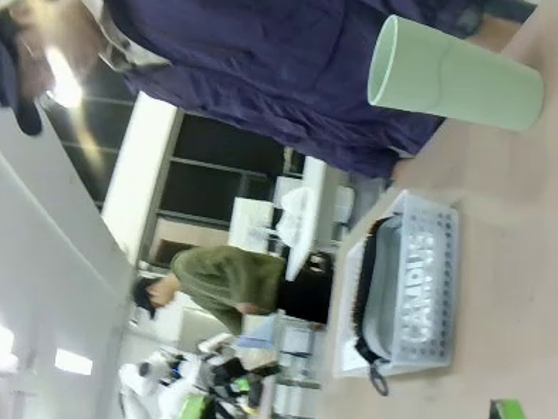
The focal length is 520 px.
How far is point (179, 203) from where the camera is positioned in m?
5.288

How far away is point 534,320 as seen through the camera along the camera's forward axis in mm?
408

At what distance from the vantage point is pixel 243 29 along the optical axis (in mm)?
691

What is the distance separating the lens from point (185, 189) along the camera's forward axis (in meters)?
5.255

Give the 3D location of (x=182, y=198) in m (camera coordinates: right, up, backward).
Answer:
(-0.994, 0.125, -5.273)

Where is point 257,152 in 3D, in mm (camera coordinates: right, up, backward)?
(-214, 567, -5124)

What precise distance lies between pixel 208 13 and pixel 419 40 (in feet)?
1.220

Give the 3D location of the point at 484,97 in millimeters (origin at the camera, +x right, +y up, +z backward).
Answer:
(179, 102, -425)

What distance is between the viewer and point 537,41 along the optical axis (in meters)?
0.473

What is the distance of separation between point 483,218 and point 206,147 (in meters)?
4.744

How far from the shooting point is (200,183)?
17.179ft

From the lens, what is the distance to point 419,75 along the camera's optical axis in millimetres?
407

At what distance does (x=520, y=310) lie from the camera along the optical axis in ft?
1.431

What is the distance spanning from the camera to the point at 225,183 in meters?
5.219
